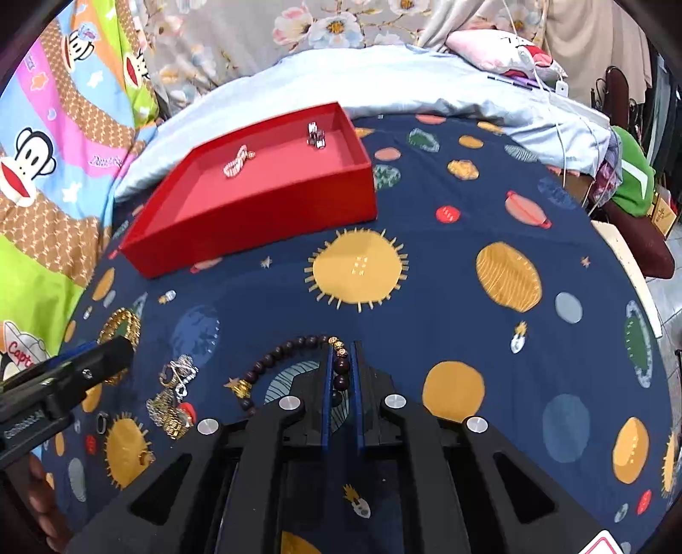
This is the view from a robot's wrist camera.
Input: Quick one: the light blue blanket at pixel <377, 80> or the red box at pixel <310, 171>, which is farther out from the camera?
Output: the light blue blanket
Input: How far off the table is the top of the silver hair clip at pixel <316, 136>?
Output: 0.9 inches
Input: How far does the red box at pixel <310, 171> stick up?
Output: 2.0 inches
